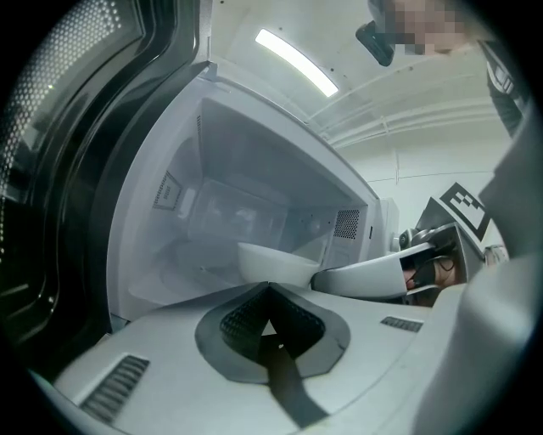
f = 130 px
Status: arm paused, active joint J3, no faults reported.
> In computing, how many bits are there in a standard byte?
A standard byte has eight bits.
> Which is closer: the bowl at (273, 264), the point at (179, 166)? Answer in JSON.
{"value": "bowl at (273, 264)"}
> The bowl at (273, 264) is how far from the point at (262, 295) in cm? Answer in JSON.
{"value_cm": 3.3}
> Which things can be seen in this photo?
There is an open microwave, a white bowl, a gripper, a black-and-white patterned marker, a bright ceiling light and part of a person.
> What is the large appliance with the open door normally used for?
It is normally used for heating or cooking food quickly.
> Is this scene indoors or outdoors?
Indoors, under a ceiling light.
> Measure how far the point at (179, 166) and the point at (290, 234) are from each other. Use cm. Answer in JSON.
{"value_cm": 31.3}
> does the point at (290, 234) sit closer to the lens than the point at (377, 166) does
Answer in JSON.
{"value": true}
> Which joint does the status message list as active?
The active joint is J3.
